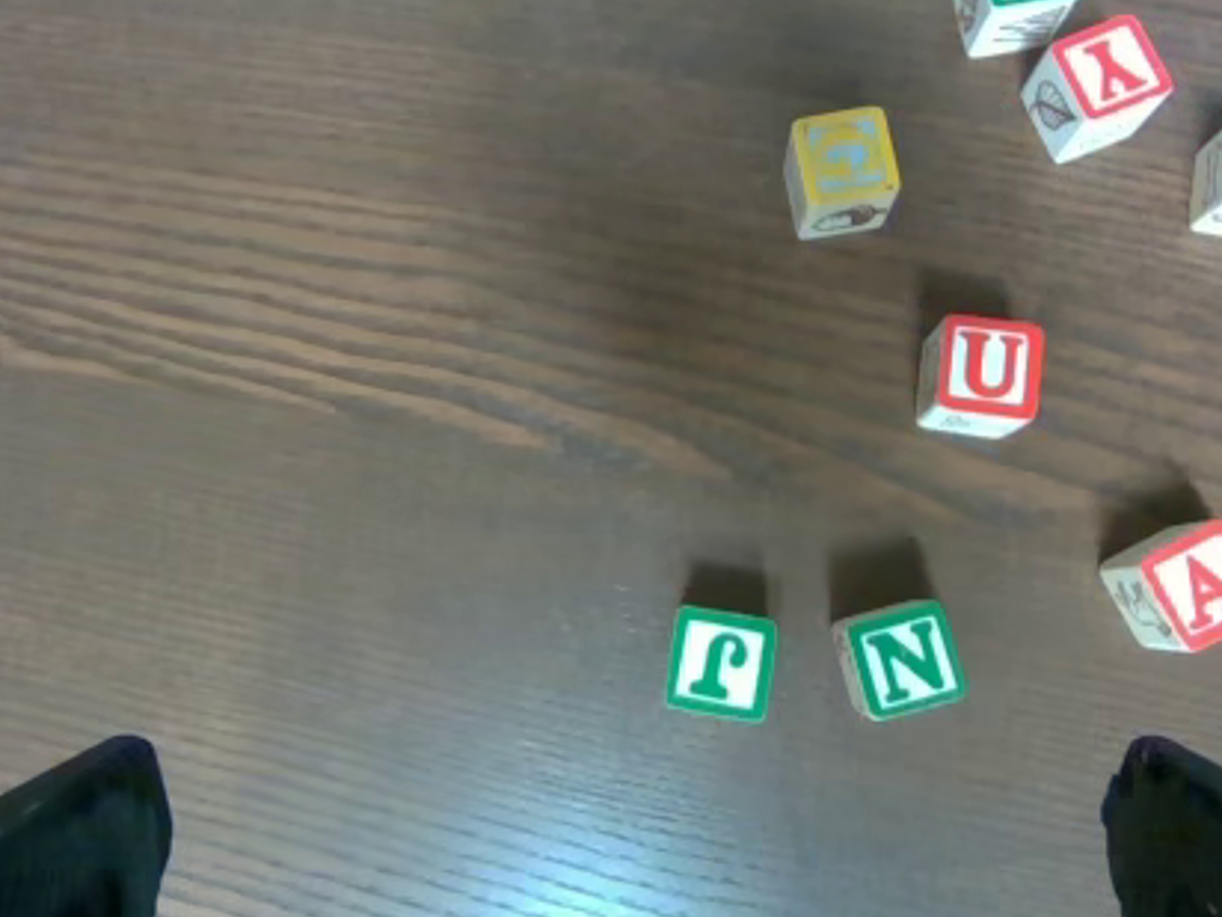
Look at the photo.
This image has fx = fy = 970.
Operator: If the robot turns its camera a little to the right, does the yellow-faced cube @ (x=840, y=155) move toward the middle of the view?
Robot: Yes
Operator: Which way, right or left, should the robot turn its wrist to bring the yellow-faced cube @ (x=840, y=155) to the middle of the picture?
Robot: Right
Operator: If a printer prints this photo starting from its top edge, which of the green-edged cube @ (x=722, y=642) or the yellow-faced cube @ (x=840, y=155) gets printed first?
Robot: The yellow-faced cube
